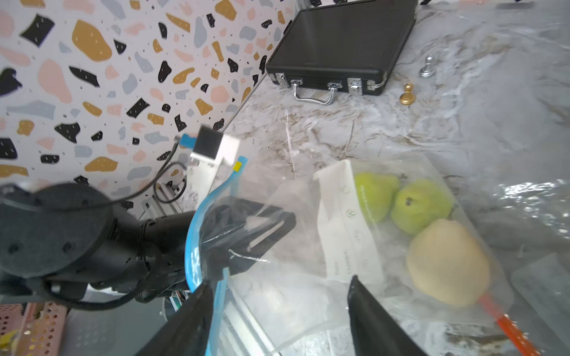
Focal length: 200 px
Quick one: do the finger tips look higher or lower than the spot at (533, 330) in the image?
Higher

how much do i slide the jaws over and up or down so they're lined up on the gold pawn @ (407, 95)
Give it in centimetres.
Right: 23.5 cm, up: 4.8 cm

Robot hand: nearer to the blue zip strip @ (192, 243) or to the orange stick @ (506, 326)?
The blue zip strip

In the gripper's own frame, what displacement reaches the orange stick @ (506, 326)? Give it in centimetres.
Right: 25.5 cm, down: 15.5 cm, forward: 7.1 cm

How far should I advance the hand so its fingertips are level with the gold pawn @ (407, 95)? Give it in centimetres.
Roughly 33.8 cm

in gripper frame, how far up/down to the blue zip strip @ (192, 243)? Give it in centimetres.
Down: 3.9 cm

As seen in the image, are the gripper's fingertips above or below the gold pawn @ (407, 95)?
Below

